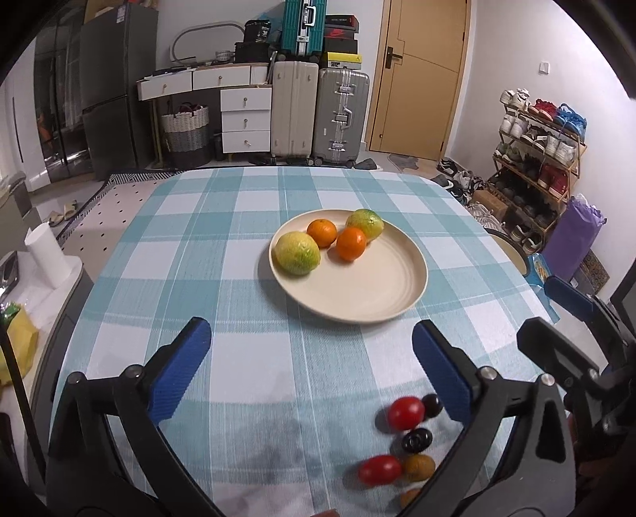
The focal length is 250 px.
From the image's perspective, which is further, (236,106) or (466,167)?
(466,167)

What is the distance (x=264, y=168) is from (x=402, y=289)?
0.496m

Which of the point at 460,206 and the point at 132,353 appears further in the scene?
the point at 460,206

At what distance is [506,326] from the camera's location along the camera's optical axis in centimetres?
30.6

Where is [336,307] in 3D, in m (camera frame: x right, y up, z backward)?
(0.033, -0.078, -0.320)

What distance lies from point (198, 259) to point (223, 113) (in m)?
1.909

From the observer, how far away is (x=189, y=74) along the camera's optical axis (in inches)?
58.26

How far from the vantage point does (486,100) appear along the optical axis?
6.703 feet

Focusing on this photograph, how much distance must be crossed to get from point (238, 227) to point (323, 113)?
1.785 m

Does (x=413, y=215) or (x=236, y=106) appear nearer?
(x=413, y=215)

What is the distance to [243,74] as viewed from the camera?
1566mm

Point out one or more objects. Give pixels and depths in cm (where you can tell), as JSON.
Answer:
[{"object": "white paper roll", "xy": [45, 254]}, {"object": "cream plate", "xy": [370, 294], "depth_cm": 34.3}, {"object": "shoe rack", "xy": [536, 159]}]

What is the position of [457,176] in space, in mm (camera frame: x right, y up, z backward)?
(1688, 849, -2396)

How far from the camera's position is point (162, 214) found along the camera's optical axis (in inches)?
17.69

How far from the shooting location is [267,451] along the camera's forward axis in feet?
0.575

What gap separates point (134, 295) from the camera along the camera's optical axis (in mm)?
290

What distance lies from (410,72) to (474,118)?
1023 millimetres

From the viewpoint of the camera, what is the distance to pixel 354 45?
161.5 cm
